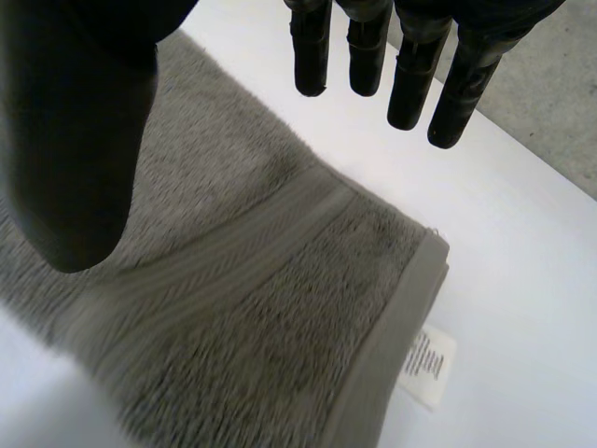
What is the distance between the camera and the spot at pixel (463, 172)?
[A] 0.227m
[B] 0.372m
[B]

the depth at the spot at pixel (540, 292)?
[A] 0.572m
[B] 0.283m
[B]

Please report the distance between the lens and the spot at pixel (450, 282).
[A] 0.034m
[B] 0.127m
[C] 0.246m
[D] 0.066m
[C]

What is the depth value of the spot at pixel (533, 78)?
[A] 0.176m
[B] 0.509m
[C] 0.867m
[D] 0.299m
[B]

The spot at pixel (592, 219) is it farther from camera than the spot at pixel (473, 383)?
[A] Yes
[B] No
[A]

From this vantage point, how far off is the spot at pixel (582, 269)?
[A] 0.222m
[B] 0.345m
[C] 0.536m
[B]

